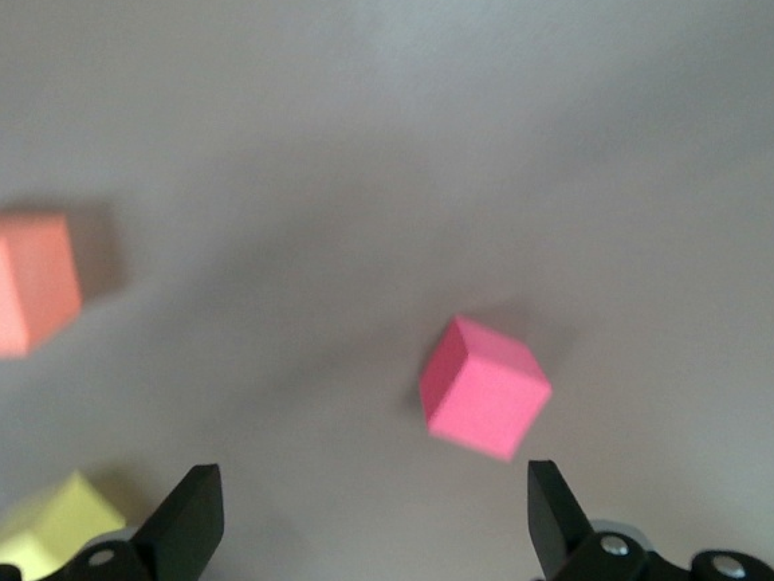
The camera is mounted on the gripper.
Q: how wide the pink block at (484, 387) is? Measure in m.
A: 0.081 meters.
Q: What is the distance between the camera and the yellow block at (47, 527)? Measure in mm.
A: 353 millimeters.
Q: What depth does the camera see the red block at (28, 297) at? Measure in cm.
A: 29.2 centimeters.
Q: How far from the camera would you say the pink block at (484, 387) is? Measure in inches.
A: 12.9 inches.
